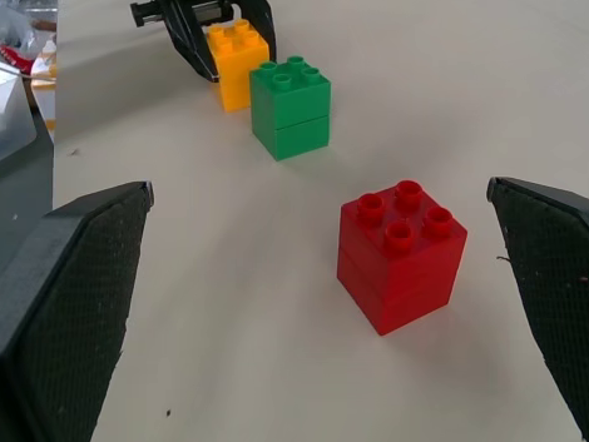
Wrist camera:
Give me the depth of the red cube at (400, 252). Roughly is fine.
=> 17 cm
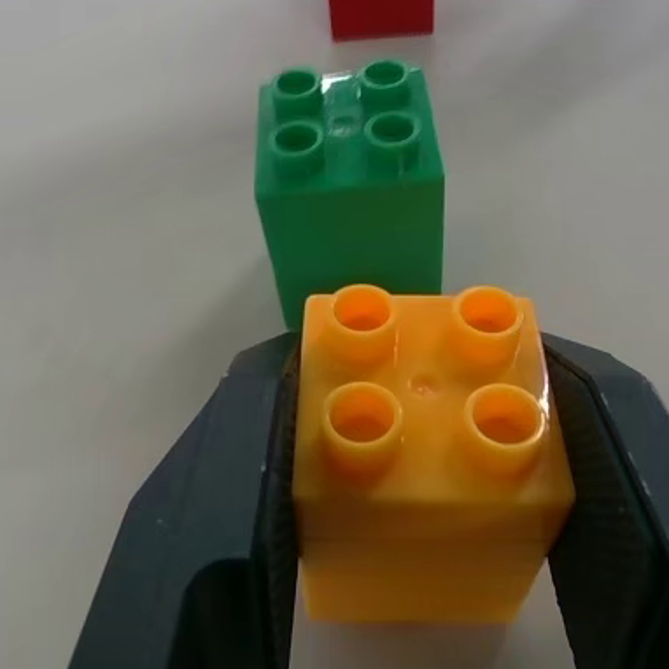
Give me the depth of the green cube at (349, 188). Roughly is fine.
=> 11 cm
